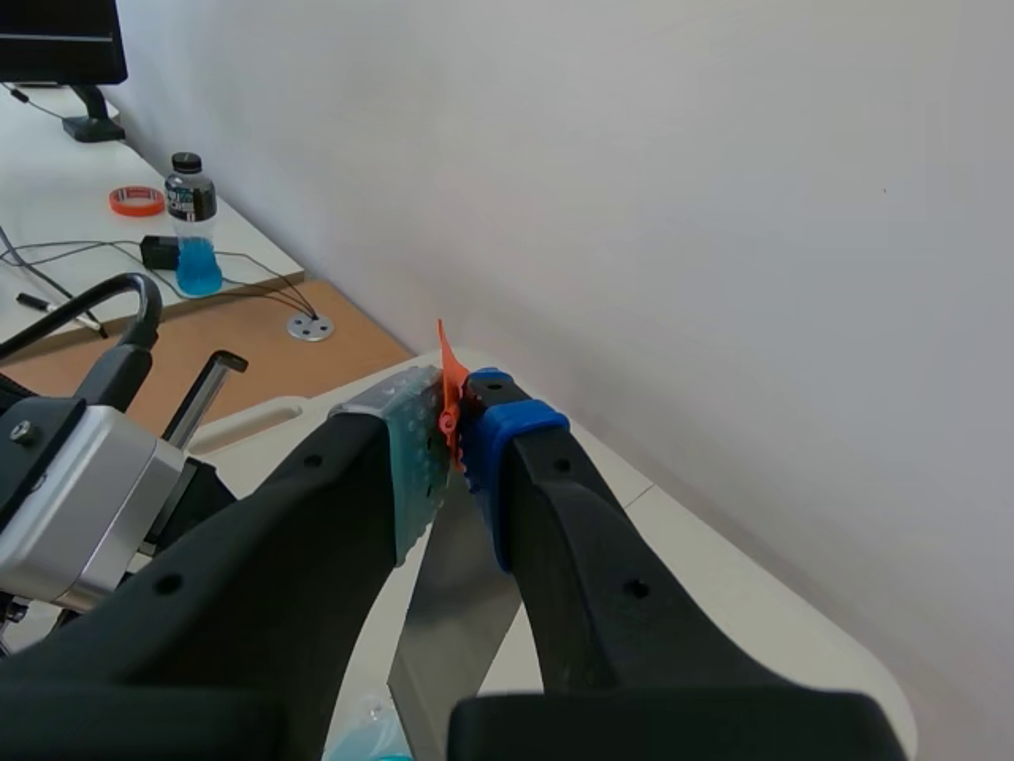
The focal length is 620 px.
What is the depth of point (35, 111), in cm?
135.8
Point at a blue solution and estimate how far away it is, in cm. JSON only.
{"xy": [198, 276], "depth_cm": 99.2}
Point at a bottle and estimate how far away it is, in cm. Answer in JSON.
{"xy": [192, 198], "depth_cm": 89.8}
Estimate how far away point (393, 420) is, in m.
0.105
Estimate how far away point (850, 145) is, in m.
0.513
